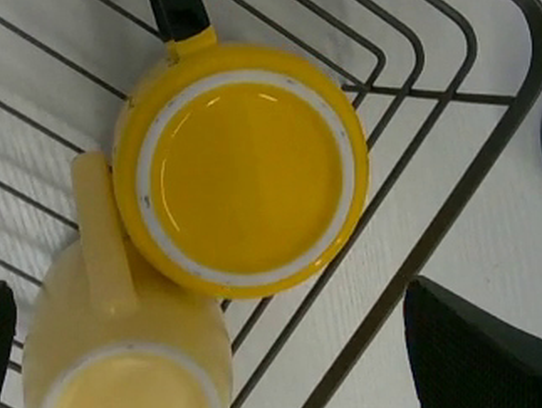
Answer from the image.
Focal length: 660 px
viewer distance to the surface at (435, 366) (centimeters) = 13.0
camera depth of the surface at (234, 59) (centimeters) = 19.9
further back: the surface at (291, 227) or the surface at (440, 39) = surface at (440, 39)
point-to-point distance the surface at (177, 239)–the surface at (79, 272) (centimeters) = 3.9
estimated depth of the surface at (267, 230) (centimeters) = 21.2
